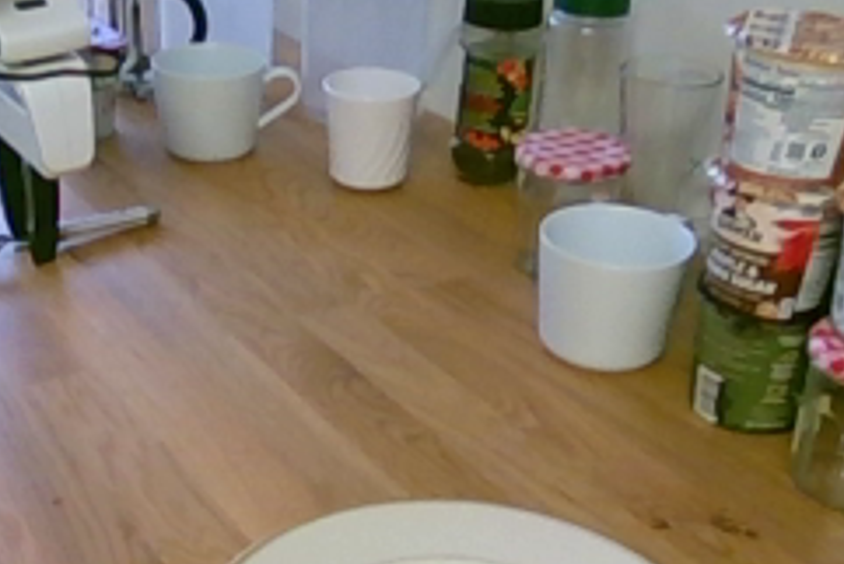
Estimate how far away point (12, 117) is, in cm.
93.6
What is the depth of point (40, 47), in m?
0.872
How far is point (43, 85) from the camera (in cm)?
88.2
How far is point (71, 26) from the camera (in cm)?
88.2
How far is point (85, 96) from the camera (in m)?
0.895
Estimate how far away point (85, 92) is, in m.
0.895
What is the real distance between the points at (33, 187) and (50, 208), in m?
0.025
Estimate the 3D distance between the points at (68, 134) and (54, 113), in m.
0.017
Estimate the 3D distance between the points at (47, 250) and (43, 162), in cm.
11.6
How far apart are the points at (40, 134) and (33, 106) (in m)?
0.019
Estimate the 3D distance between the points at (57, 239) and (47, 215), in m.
0.025
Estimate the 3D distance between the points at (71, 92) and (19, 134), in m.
0.062
